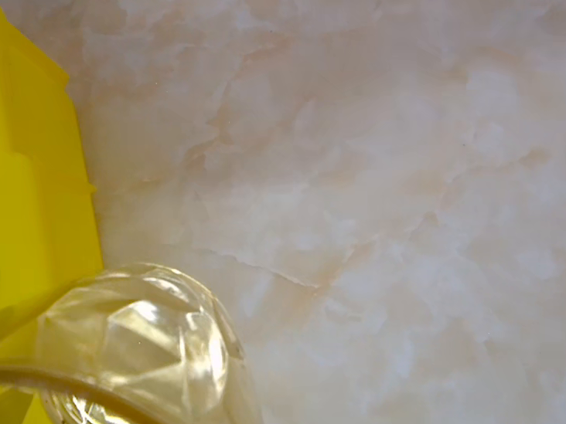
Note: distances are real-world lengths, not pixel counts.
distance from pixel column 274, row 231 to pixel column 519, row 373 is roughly 0.141 m
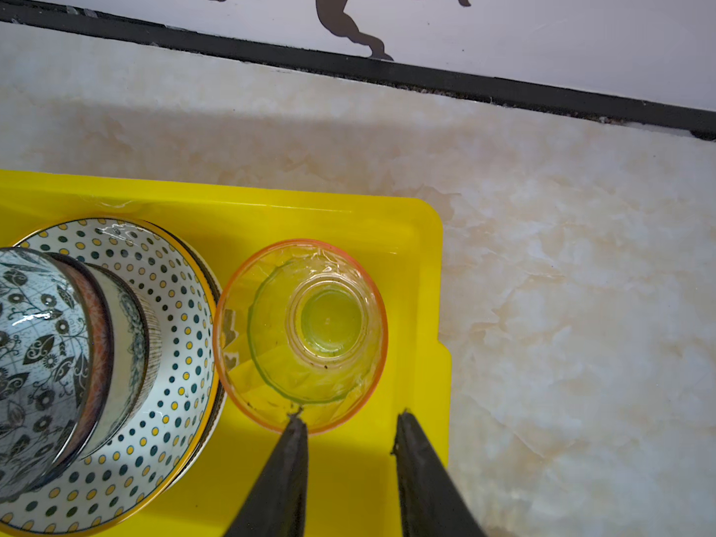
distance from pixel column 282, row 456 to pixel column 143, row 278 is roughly 0.247 m
